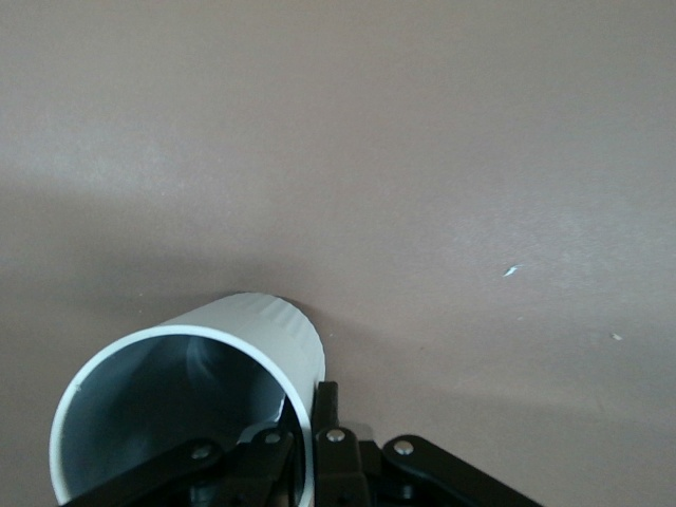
<question>How far from the cup at [202, 390] is the spot at [209, 436]? (in centimeters)</question>
<answer>About 2.4 centimetres</answer>
<question>Where along the depth axis is the cup at [202, 390], counting from the camera? (in centimeters)</question>
<answer>About 20.7 centimetres</answer>
<question>From the camera, how far is the spot at [414, 82]? (in centimeters)</question>
<answer>About 21.7 centimetres</answer>
